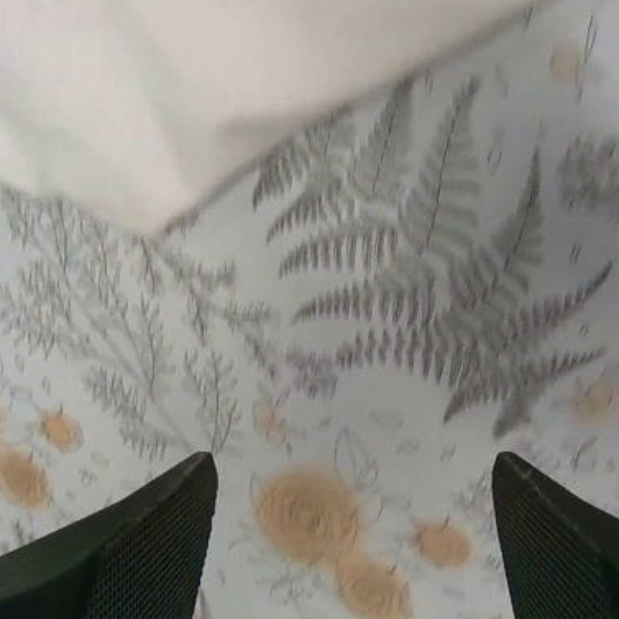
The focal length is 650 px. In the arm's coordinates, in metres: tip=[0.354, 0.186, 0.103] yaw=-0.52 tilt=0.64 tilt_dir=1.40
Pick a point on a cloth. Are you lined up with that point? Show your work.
Cloth: pixel (119, 97)
Where the gripper would land if lowered straight down: (417, 369)
Error right in the picture ≈ -0.103 m
Error up in the picture ≈ 0.093 m
Picture right, in the arm's axes = (cos(yaw), sin(yaw)) = (cos(-0.52), sin(-0.52)) = (0.868, -0.497)
Picture up, in the arm's axes = (-sin(yaw), cos(yaw)) = (0.497, 0.868)
Move = error right * picture right + error up * picture up = -0.103 * (0.868, -0.497) + 0.093 * (0.497, 0.868) = (-0.043, 0.132) m
New position = tip + move = (0.354, 0.186) + (-0.043, 0.132) = (0.311, 0.318) m
Length of the move = sqrt((-0.043)^2 + 0.132^2) = 0.139 m
Lined up (within 0.02 m)? 0.139 >= 0.02, so no
